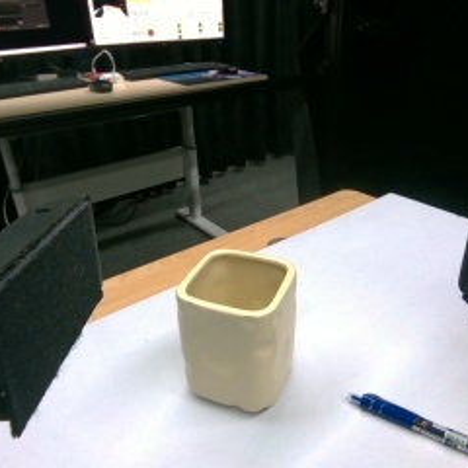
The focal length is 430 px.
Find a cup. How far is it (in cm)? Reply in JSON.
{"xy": [236, 324], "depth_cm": 30.2}
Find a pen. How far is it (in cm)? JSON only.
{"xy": [441, 431], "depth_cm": 32.2}
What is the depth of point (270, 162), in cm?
291.3
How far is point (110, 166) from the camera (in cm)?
179.0
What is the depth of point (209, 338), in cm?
31.9
